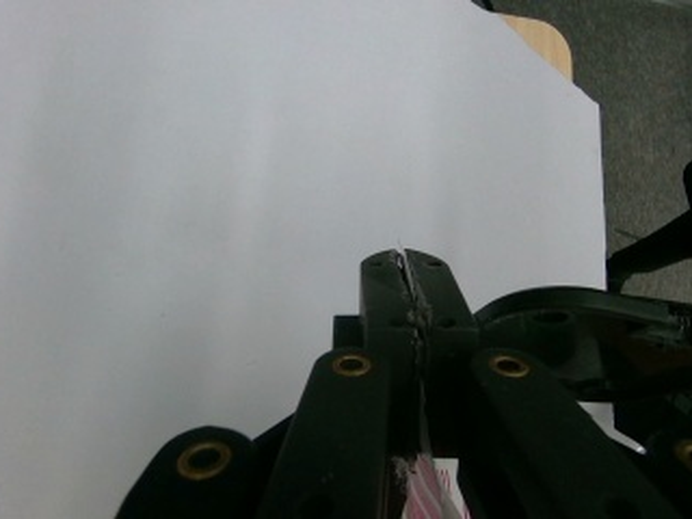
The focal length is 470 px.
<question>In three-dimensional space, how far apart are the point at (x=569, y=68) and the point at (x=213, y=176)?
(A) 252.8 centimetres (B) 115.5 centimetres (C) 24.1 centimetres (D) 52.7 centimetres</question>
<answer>(C)</answer>
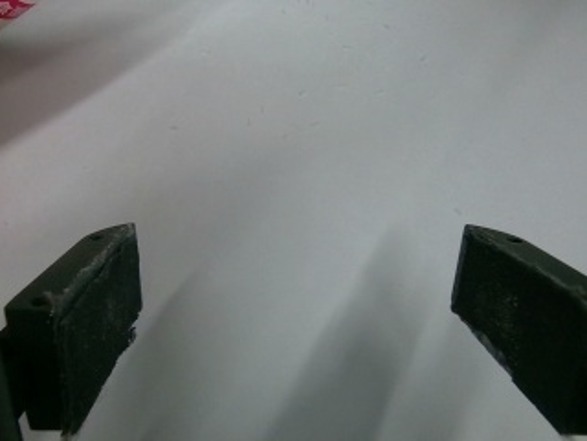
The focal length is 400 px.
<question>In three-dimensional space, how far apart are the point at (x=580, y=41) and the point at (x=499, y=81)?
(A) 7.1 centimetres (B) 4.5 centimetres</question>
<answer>(A)</answer>
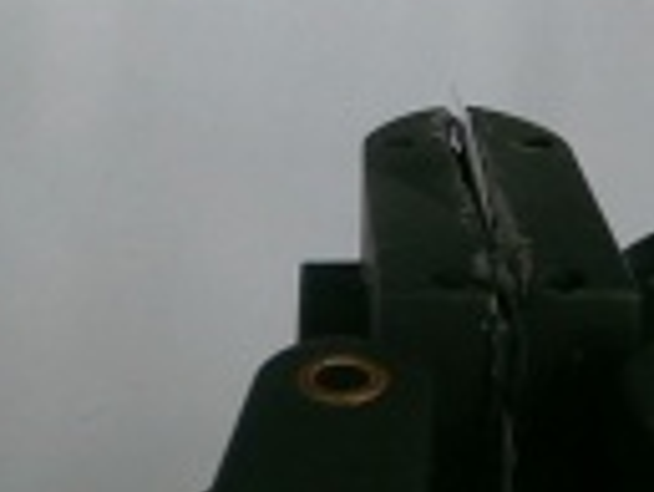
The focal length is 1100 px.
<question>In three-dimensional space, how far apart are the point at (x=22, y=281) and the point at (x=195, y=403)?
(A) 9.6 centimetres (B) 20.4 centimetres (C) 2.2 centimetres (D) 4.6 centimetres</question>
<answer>(D)</answer>
